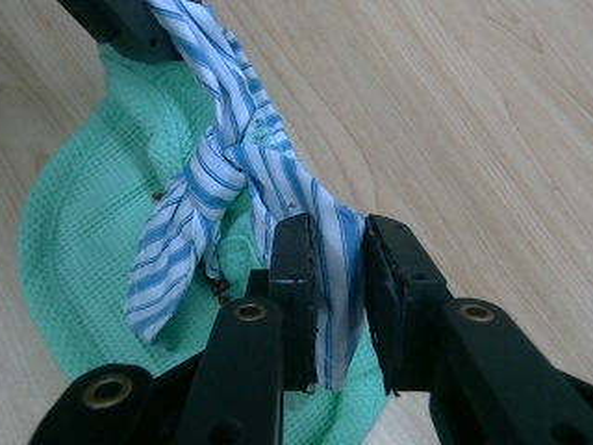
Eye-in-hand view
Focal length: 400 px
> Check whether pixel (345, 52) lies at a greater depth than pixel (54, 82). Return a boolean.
true
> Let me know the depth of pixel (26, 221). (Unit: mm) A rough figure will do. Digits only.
164
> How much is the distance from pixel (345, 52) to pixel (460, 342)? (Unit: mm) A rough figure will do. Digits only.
197
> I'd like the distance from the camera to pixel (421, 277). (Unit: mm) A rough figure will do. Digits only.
78
